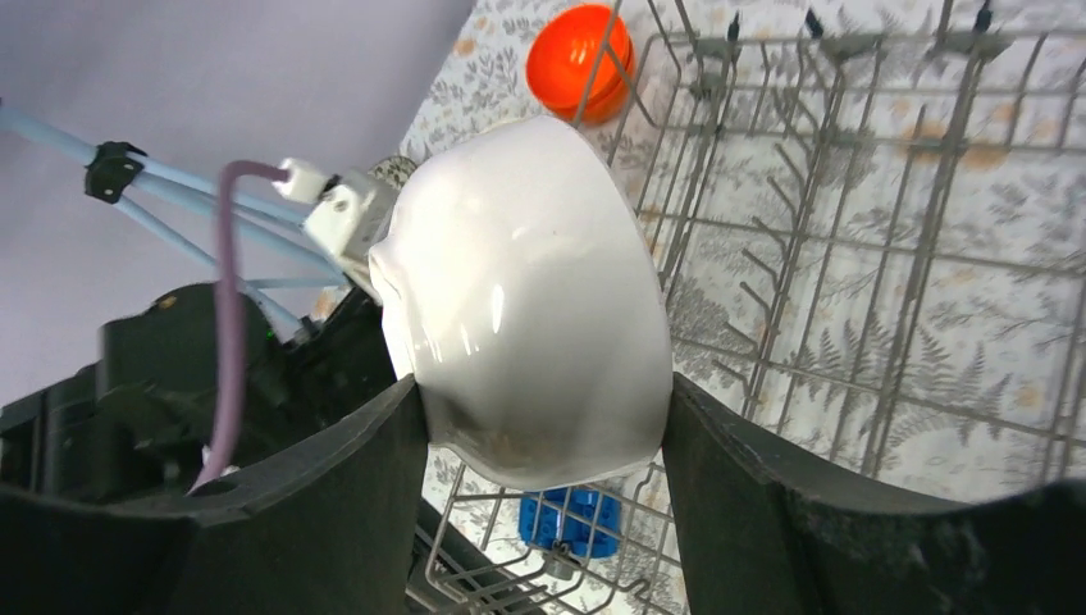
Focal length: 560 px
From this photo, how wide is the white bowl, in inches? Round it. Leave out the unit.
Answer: 3
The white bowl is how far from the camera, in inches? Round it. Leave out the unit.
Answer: 5
